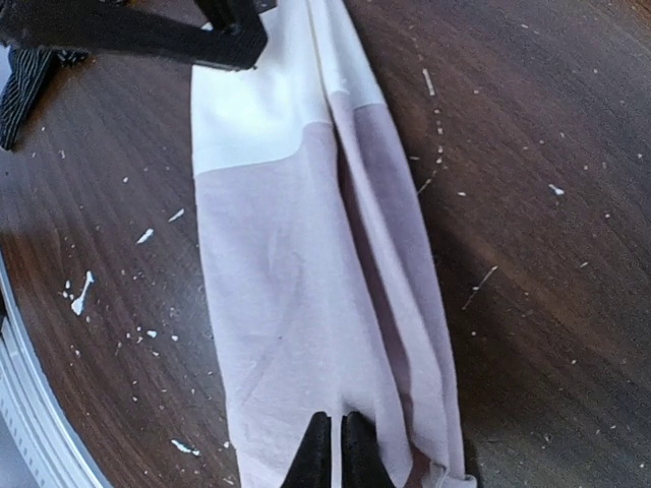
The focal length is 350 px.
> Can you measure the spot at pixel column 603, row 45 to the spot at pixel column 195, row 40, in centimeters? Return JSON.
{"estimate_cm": 14.8}
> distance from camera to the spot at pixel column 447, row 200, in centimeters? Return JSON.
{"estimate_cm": 10.9}
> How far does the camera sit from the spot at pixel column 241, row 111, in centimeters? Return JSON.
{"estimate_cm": 13.3}
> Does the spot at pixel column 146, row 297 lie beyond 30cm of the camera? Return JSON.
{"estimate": false}
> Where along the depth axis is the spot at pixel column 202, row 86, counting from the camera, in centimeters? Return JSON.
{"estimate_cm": 13.9}
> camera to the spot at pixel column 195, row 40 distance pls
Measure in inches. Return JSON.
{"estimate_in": 3.1}
